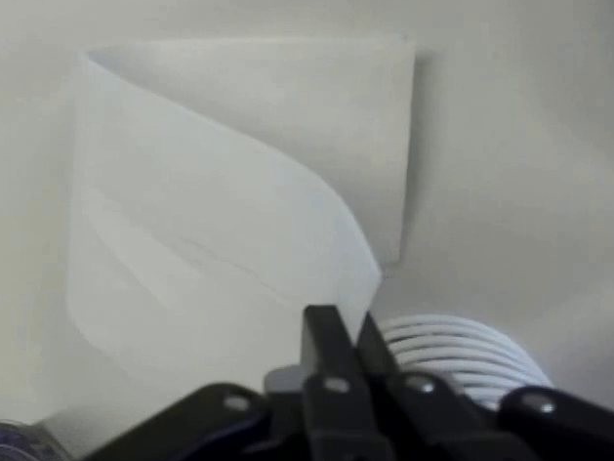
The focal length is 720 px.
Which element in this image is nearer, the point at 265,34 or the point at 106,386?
the point at 265,34

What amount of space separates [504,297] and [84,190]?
0.147 meters

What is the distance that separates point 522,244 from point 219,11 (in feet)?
0.410

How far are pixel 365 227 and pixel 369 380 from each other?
114mm

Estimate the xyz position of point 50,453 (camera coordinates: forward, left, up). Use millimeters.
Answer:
(250, 94, -82)

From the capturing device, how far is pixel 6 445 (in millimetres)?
229

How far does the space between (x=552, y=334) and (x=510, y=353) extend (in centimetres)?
2.1

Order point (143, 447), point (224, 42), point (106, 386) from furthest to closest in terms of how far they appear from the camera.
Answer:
point (106, 386) → point (224, 42) → point (143, 447)

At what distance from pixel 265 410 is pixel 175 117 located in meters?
0.133

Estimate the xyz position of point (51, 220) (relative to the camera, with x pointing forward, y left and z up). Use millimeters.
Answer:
(239, 88, 4)

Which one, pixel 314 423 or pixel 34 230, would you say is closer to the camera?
pixel 314 423

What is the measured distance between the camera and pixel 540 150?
0.243 meters

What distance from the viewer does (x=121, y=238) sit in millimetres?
240

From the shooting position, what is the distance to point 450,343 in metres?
0.236

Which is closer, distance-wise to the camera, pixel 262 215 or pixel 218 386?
pixel 218 386

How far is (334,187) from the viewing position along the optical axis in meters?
0.242

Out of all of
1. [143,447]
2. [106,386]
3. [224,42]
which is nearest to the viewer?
[143,447]

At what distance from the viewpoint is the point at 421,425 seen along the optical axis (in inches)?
4.60

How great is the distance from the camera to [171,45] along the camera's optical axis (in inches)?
8.96

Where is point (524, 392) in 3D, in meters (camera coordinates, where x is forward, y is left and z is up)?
(0.128, -0.037, -0.028)

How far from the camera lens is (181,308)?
0.796 ft

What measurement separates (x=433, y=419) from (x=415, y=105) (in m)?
0.138

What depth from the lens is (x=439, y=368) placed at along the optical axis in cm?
22.1
